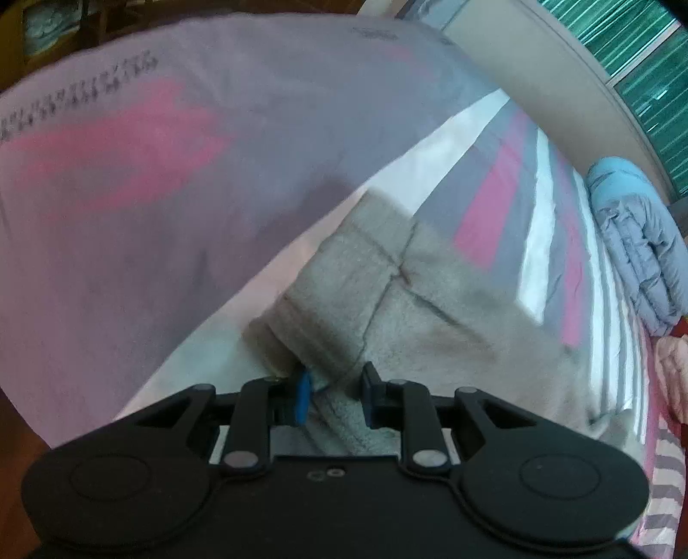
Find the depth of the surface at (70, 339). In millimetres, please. 122 mm
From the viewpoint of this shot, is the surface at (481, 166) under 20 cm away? no
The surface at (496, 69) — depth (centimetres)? 113.9 cm
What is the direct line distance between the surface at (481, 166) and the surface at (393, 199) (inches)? 9.6 in
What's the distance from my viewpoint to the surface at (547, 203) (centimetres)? 51.1 cm
